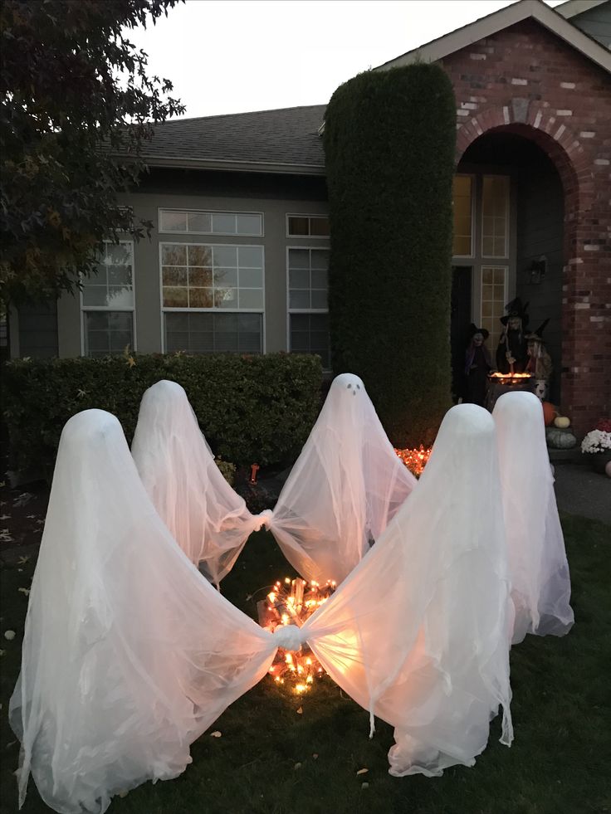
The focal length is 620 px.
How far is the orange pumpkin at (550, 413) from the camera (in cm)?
949.2
